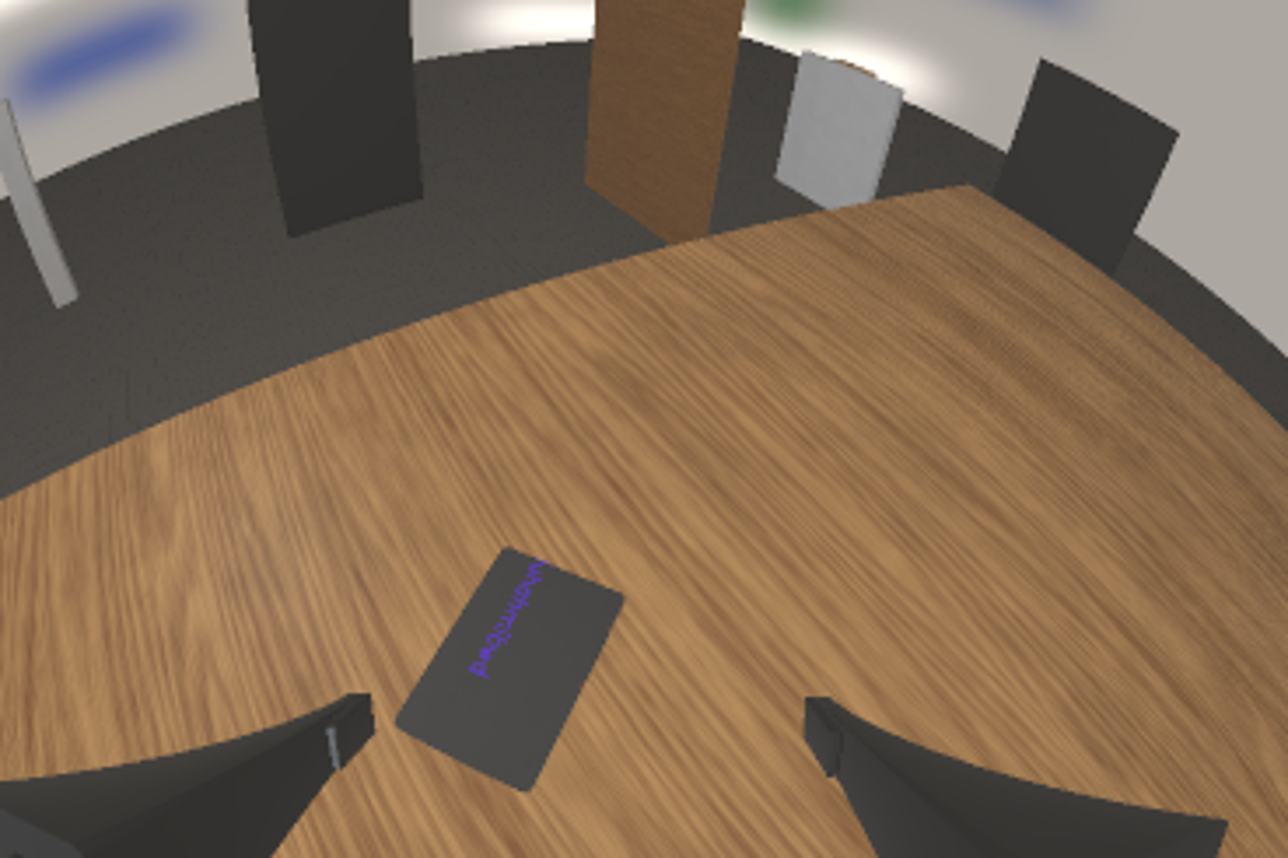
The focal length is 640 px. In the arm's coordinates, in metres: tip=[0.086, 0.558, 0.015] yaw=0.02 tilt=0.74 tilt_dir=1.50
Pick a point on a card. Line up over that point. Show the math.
Card: pixel (512, 667)
Going straight down, the gripper lands at: (579, 803)
Error right in the image ~ -0.026 m
Error up in the image ~ 0.049 m
Image right, in the arm's axes = (cos(yaw), sin(yaw)) = (cos(0.02), sin(0.02)) = (1.000, 0.020)
Image up, in the arm's axes = (-sin(yaw), cos(yaw)) = (-0.020, 1.000)
Move = error right * image right + error up * image up = -0.026 * (1.000, 0.020) + 0.049 * (-0.020, 1.000) = (-0.027, 0.048) m
Goal = tip + move = (0.086, 0.558) + (-0.027, 0.048) = (0.059, 0.606) m
Distance to move = sqrt((-0.027)**2 + 0.048**2) = 0.055 m
Lined up before moving (within 0.02 m)? 0.055 >= 0.02, so no
